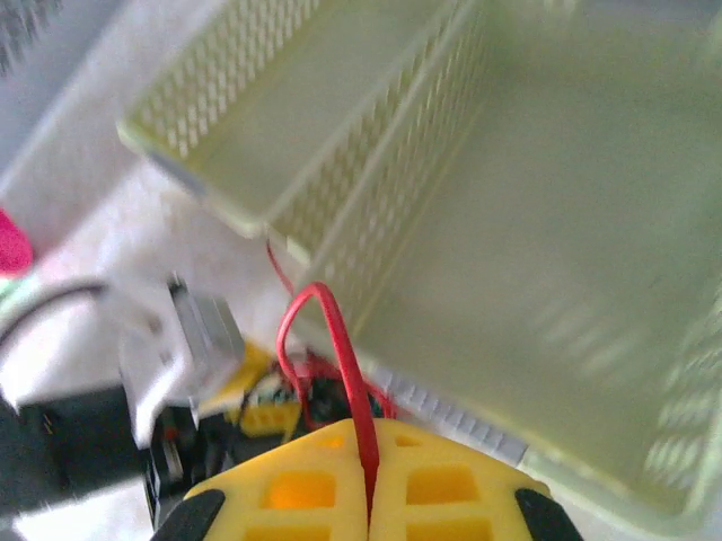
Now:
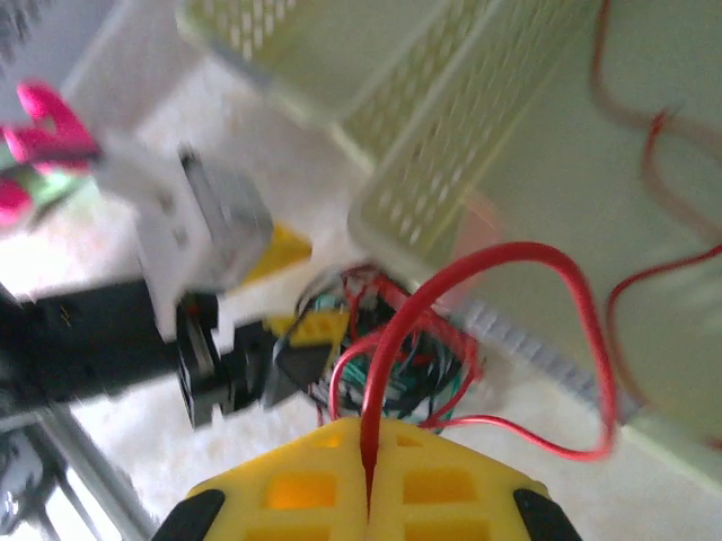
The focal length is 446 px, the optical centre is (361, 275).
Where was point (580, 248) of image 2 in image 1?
[486, 315]
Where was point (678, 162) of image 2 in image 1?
[552, 238]
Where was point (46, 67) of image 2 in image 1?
out of view
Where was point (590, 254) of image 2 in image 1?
[495, 319]
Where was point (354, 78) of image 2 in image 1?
[282, 176]
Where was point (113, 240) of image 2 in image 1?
[55, 341]
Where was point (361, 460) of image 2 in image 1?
on the gripper
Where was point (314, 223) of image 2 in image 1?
[255, 311]
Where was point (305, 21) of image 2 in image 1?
[234, 127]
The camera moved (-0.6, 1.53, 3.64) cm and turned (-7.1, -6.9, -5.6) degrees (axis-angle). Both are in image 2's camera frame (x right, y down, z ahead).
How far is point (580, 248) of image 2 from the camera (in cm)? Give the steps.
Match in image 1: (486, 315)
Lens distortion: small
Corrected for the turn = (486, 315) rotated by (7.1, 6.9, 5.6) degrees = (543, 275)
Disparity in x = 543 - 580 = -37 px
Pixels from centre = 543 - 361 = 182 px
Depth = (focal length * move right - pixels from centre * move ahead) / disparity = (446 * (-0.6) - 182 * 3.64) / (-37) = (-267.6 - 662.48) / (-37) = -930.08 / (-37) = 25.1 cm
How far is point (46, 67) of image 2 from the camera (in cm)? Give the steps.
Match in image 1: out of view, so can't triangulate
Estimated depth: about 57.9 cm
